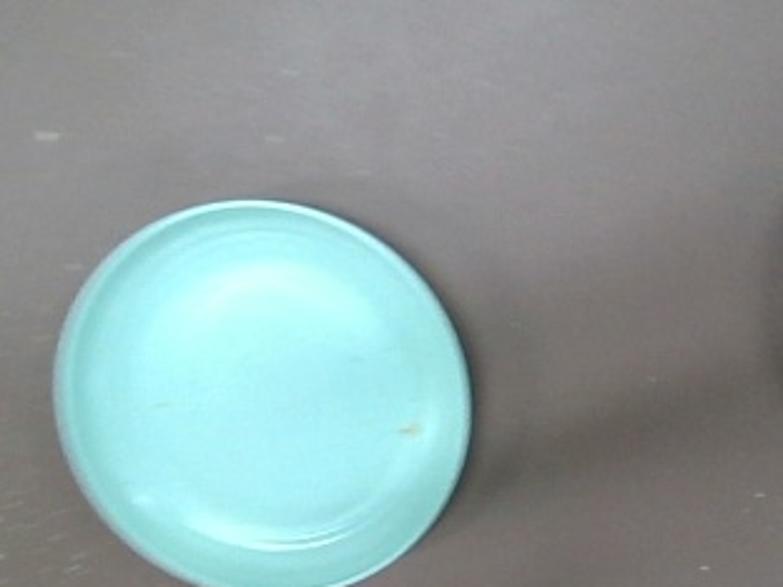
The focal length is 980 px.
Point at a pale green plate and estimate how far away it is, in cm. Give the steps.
Pixel: (262, 390)
Endpoints: (56, 398), (470, 398)
Span in the image = 470 - 56 = 414 px
Physical span ≈ 20.0 cm
Distance = focal length · physical span / span in the image = 980 · 20.0 / 414 = 47.3 cm
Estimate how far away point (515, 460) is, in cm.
49.3
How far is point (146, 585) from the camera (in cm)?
51.8
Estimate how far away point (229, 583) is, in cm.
49.4
